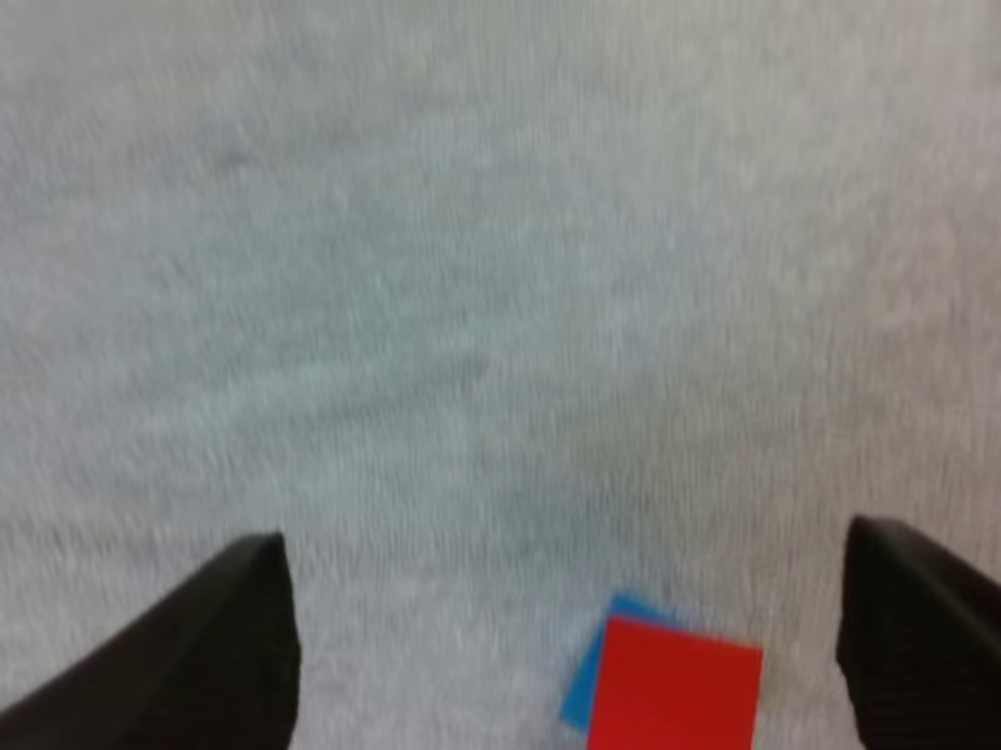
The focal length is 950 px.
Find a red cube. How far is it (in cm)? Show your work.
Position in the image: (674, 699)
Opposite edges: (599, 682), (756, 704)
Span in pixels = √((756 - 599)² + (704 - 682)²) = 159 px
Actual span ≈ 3.8 cm
Depth = focal length · actual span / span in pixels = 950 · 3.8 / 159 = 22.7 cm
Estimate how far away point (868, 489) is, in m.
0.320
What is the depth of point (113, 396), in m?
0.346
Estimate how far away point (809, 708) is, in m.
0.304
